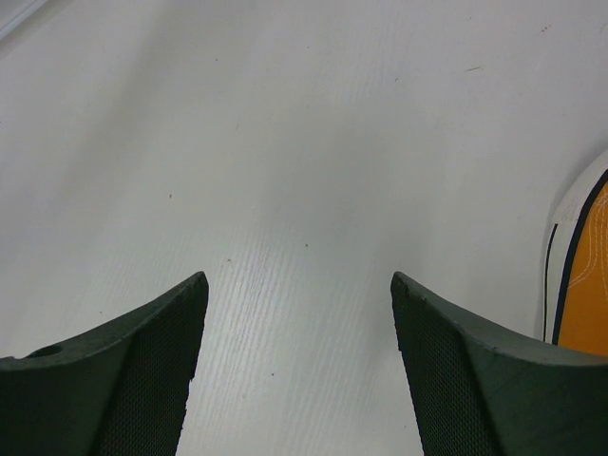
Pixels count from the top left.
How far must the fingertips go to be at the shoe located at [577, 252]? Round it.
20 cm
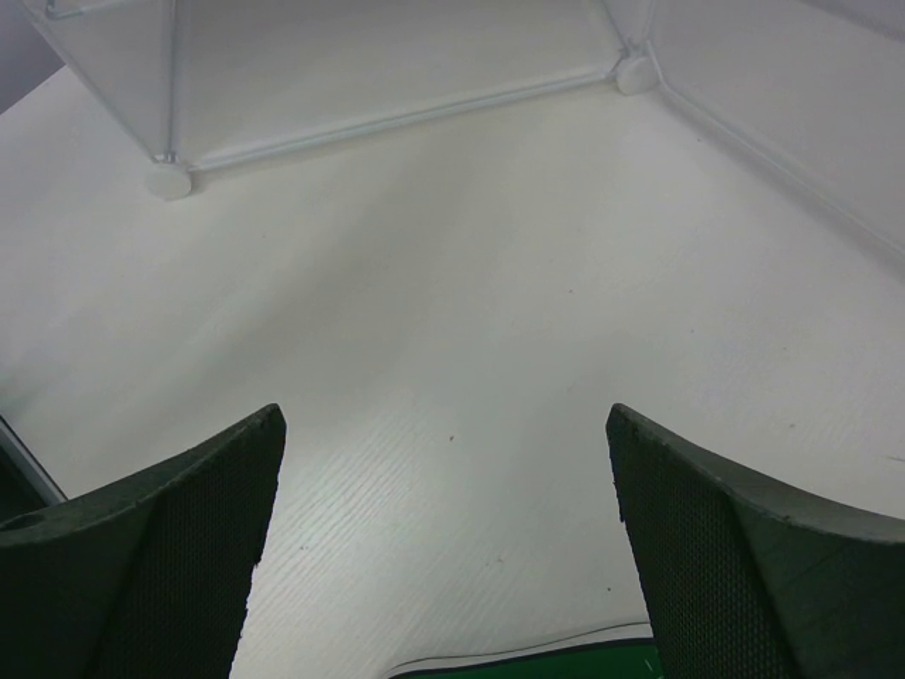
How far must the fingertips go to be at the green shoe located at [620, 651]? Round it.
23 cm
